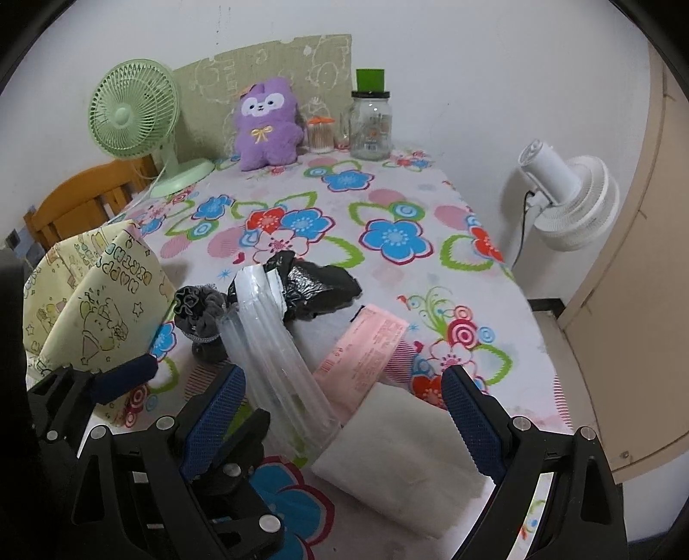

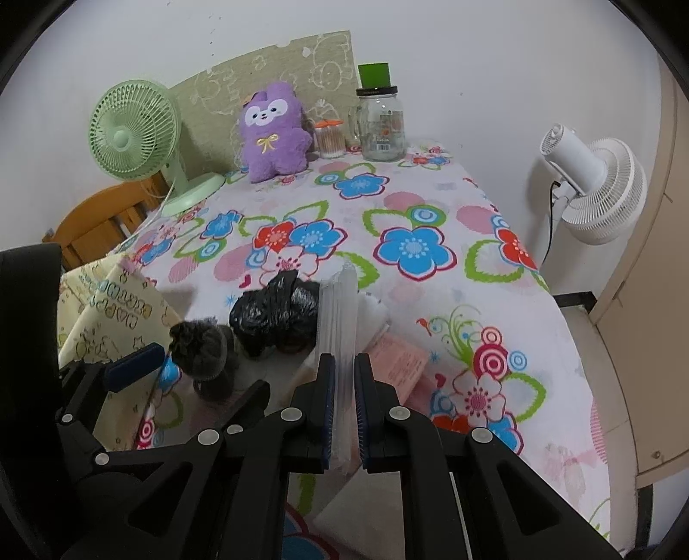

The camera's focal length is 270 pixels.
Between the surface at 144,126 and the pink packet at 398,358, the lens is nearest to the pink packet at 398,358.
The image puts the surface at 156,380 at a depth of 19.2cm.
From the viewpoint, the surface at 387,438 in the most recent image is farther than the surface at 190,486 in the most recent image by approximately 2.8cm.
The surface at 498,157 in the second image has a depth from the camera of 51.5cm.
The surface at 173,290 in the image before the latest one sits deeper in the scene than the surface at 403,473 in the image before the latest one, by 12.1cm.
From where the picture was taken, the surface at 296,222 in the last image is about 32.6cm away.
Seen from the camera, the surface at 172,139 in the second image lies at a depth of 35.0cm.
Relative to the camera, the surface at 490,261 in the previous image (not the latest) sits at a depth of 26.0cm.
